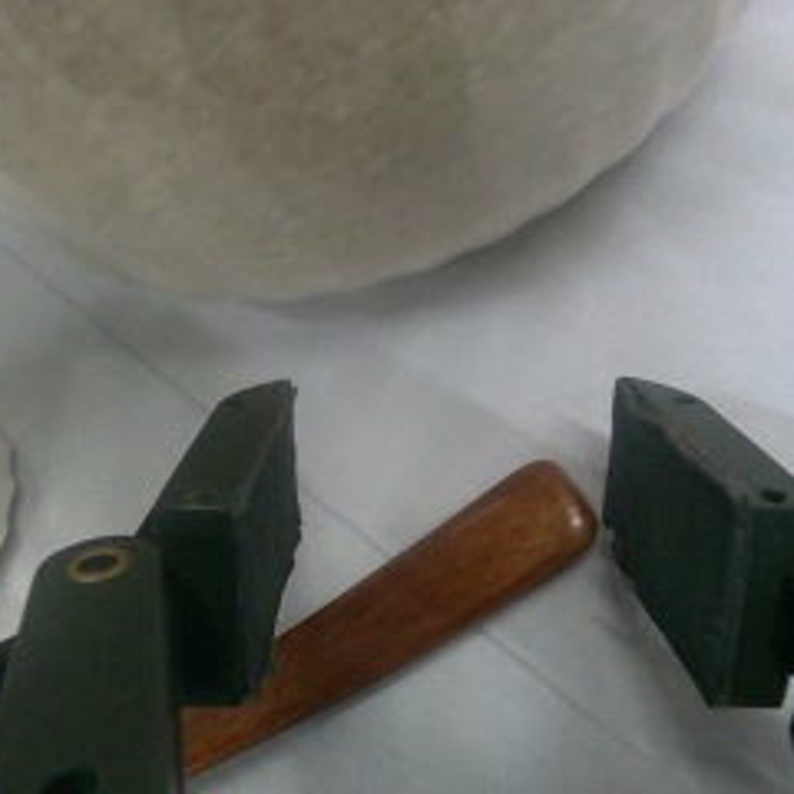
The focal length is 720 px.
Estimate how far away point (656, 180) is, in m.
0.13
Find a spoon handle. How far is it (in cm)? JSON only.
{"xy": [401, 610], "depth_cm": 10.9}
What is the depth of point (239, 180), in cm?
9.2
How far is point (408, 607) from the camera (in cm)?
10.9
